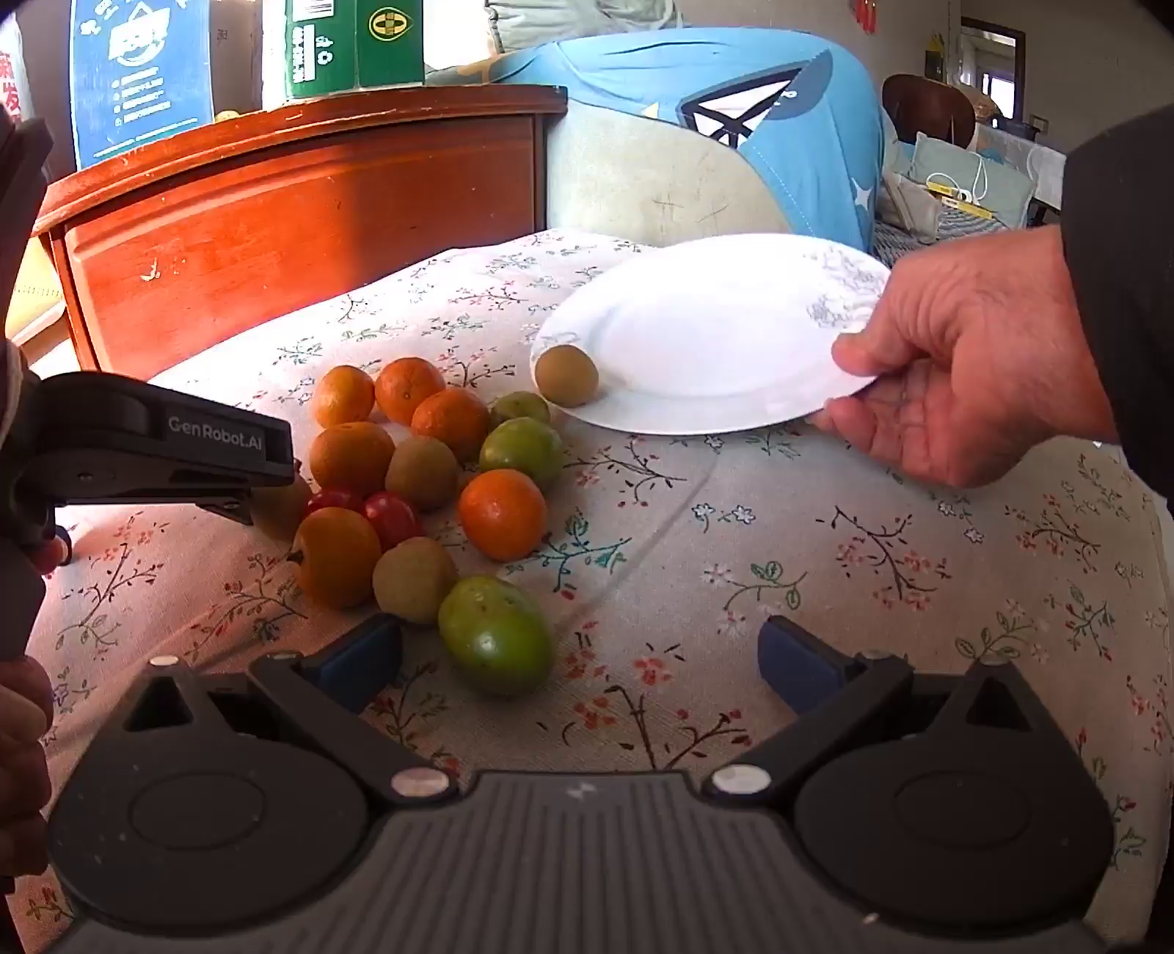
Q: For the white plate seen at [704, 337], the stationary target, which direction must the green fruit seen at [495, 634] be moved horizontally in the image?
A: Right
Q: As seen in the frame, should the white plate seen at [704, 337] be carried up or down to reach the green fruit seen at [495, 634]?
A: Down
Q: is a 0.021 m opening between the fingers wide enough for the green fruit seen at [495, 634]? Yes or no?
A: No
Q: The green fruit seen at [495, 634] is fixed in place. Closer to the camera or farther from it: which way does the white plate seen at [704, 337] have to go to reach it?
A: Closer
